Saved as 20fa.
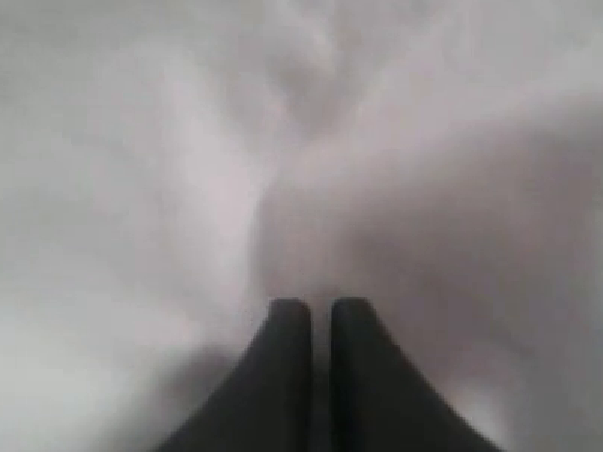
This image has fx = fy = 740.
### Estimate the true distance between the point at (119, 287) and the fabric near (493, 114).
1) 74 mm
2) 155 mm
1

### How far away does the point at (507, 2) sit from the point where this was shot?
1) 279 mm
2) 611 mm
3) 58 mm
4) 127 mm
4

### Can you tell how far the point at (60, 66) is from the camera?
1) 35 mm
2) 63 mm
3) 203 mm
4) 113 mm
4

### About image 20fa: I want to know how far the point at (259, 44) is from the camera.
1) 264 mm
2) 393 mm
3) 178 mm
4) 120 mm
4

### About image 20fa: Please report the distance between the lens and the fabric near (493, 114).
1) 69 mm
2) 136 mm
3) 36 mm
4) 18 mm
2

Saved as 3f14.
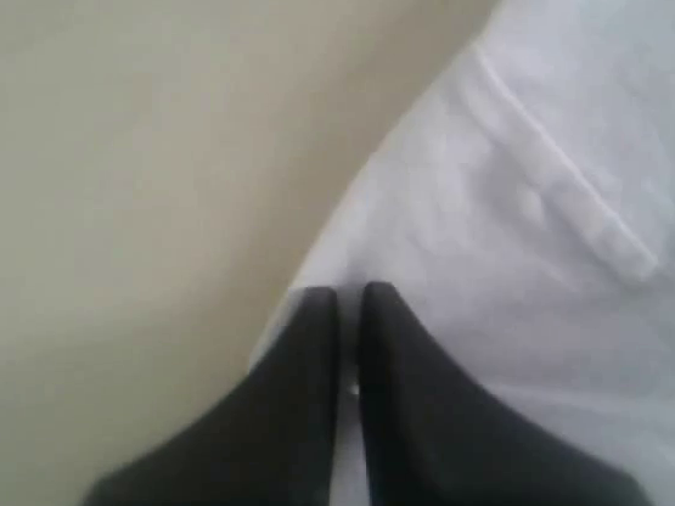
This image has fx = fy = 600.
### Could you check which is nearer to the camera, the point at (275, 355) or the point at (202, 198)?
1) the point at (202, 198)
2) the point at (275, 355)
2

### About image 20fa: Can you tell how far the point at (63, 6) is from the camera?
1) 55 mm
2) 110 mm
2

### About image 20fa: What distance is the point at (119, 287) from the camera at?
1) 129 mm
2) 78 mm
1

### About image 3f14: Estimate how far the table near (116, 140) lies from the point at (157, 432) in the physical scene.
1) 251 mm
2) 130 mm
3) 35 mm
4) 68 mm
4

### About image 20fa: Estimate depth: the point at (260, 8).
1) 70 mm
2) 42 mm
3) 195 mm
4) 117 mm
4

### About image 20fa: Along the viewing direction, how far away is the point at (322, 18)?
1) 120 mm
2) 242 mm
1

